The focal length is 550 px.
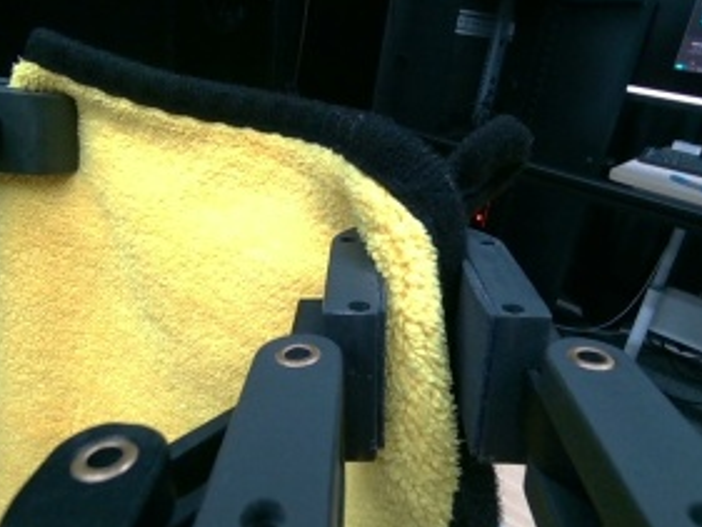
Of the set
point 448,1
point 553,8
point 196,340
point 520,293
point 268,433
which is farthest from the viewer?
point 553,8

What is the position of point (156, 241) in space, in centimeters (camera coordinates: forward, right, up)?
(15.3, -5.4, 0.6)

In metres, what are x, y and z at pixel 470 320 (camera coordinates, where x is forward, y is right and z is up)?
(0.083, 0.018, -0.009)

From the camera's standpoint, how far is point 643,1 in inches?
51.28

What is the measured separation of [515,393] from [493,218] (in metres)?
1.983

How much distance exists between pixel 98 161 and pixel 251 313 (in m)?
0.067

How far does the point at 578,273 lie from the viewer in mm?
2012

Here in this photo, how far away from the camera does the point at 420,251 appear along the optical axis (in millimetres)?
91

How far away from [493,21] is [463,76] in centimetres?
21.9

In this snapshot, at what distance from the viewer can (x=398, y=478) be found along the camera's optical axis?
0.089 metres

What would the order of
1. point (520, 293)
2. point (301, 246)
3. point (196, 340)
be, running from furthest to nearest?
point (196, 340) > point (301, 246) > point (520, 293)

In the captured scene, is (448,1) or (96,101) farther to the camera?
(448,1)

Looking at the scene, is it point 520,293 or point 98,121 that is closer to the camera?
point 520,293

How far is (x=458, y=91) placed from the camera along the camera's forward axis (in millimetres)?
1894

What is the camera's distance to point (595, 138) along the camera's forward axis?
4.738ft

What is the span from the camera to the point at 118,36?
1.173 m

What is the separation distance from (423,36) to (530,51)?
1.951 ft

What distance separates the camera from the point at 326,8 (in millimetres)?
1414

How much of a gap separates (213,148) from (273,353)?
0.079m

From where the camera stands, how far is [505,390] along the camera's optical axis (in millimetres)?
76

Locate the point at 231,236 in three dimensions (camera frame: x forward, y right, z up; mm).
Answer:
(136, -30, 7)

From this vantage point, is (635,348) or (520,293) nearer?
(520,293)

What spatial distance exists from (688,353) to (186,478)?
219.5 centimetres
